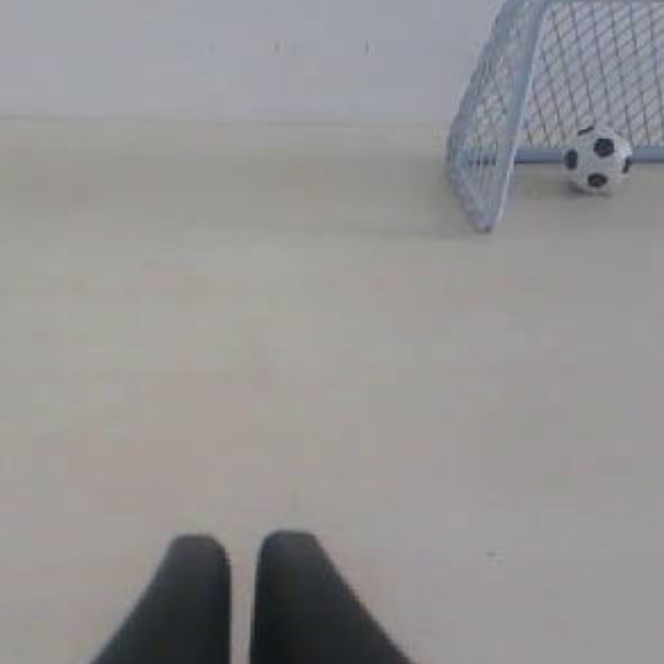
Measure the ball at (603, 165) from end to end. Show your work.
Physical span ≈ 3.3 cm
Endpoints: (576, 138), (619, 182)
Span in the image = √((619 − 576)² + (182 − 138)²) = 62 px
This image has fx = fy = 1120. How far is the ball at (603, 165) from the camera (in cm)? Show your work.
Depth = focal length × physical span / span in the image = 1120 × 3.3 / 62 = 59.6 cm
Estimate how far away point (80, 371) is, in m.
0.470
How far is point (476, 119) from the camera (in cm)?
61.1
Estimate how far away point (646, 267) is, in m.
0.558
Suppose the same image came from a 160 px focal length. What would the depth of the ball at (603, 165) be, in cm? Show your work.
Depth = focal length × physical span / span in the image = 160 × 3.3 / 62 = 8.5 cm
